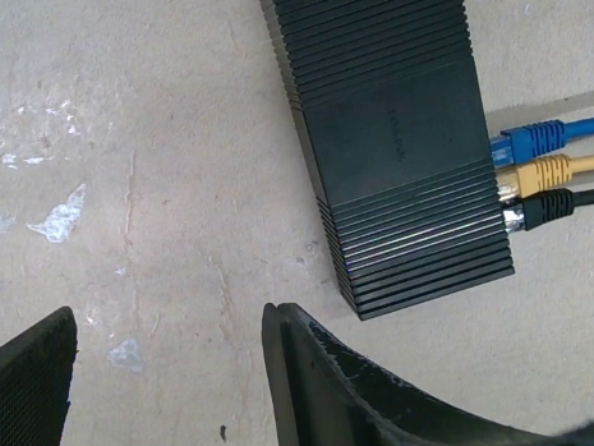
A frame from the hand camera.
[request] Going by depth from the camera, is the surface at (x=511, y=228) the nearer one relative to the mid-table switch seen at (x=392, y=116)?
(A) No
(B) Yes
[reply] A
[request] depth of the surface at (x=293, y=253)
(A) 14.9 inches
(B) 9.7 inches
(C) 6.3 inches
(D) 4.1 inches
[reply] B
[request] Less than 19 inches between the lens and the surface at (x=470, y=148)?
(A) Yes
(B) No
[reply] A
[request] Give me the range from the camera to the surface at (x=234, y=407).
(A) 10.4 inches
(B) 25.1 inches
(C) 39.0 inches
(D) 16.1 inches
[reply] A
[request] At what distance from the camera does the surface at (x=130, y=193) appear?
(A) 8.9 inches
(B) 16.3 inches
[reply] A
